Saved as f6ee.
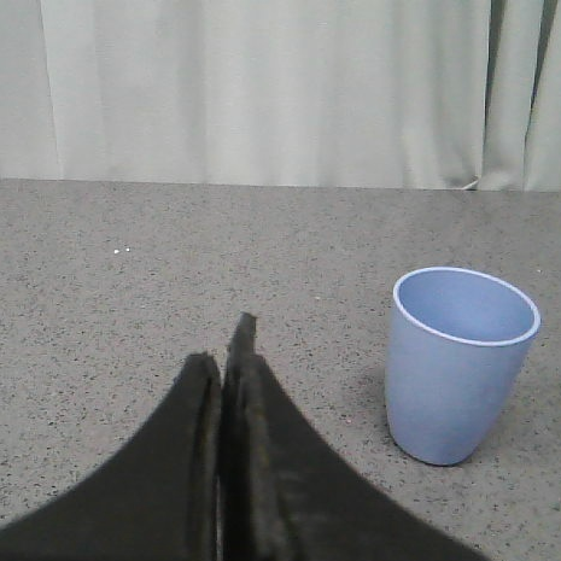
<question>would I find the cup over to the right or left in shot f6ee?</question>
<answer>Right.</answer>
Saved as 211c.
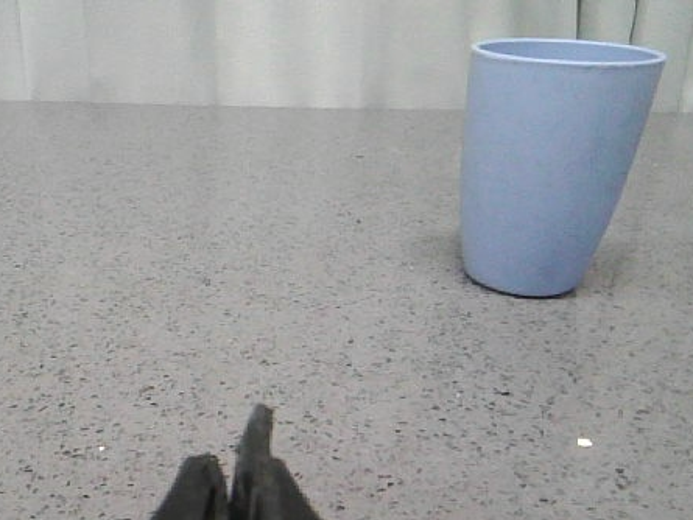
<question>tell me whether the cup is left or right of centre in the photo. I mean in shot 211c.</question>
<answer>Right.</answer>
